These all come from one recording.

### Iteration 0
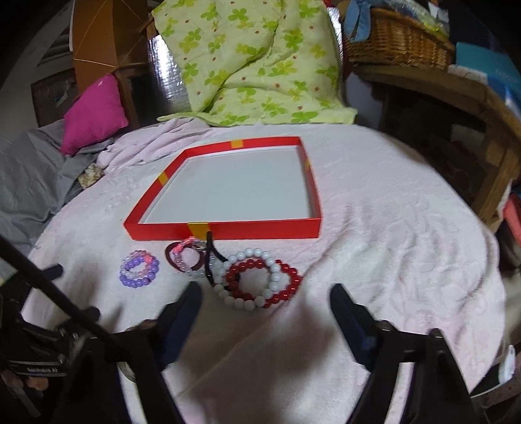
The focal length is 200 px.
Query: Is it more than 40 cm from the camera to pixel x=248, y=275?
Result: No
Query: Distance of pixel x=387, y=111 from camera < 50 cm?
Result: No
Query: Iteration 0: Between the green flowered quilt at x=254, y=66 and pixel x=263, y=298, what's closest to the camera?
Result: Pixel x=263, y=298

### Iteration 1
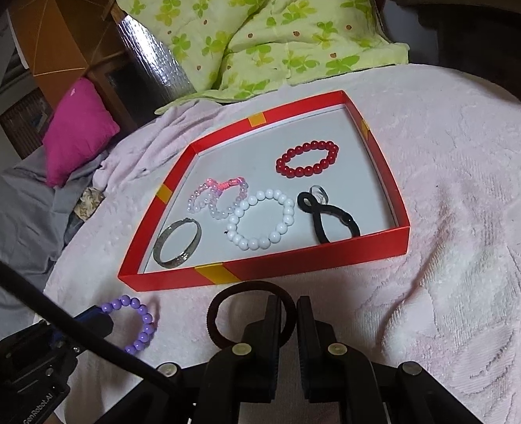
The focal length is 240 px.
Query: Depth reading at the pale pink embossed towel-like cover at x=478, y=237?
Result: 12.1 cm
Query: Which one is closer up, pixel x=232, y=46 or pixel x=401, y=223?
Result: Pixel x=401, y=223
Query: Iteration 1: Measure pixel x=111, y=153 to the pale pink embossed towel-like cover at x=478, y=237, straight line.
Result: 91.8 cm
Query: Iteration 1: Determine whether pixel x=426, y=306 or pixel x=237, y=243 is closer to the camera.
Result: Pixel x=426, y=306
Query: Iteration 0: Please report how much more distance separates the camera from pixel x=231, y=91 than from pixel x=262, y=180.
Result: 42.2 cm
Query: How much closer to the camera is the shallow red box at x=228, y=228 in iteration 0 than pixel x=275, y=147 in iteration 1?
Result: 8.2 cm
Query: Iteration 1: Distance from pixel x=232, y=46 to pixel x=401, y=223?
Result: 85.1 cm
